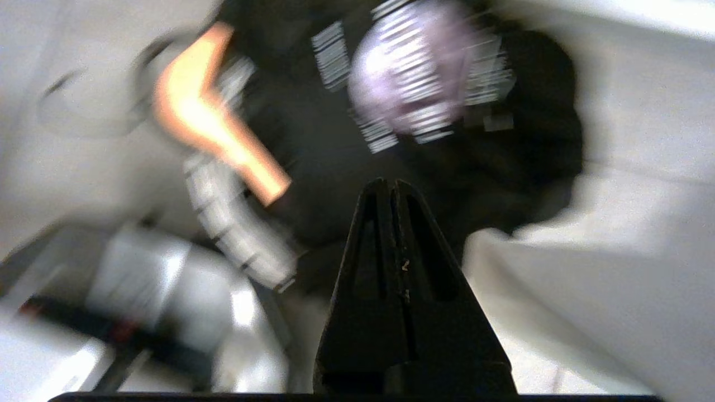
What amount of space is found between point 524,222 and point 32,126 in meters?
1.065

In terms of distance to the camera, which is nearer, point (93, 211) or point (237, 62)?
point (237, 62)

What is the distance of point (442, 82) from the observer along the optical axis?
1.145ft

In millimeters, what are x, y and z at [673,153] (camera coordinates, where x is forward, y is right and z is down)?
(618, 548, -87)

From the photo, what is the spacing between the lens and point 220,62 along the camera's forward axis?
359mm

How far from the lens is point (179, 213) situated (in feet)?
2.487

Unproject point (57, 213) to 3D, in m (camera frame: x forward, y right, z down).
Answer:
(0.814, -0.682, 0.022)

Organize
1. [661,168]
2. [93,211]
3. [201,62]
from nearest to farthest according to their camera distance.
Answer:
1. [201,62]
2. [661,168]
3. [93,211]

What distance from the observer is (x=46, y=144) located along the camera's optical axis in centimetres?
83.1

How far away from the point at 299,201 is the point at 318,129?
0.080m

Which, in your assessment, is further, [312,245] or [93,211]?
[93,211]

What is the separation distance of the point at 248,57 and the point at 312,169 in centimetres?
13.7

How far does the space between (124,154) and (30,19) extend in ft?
1.385

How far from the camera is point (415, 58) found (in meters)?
0.348

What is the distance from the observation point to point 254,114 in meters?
0.398

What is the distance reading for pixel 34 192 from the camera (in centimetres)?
83.0

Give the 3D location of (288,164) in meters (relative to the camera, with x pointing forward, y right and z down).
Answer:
(0.389, -0.075, -0.042)

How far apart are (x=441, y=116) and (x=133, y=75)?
0.761 metres

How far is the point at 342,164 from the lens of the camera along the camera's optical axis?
379mm

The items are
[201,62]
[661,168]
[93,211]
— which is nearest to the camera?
[201,62]

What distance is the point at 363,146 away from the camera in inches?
14.72

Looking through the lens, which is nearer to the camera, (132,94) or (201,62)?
(201,62)

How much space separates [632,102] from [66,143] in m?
1.171
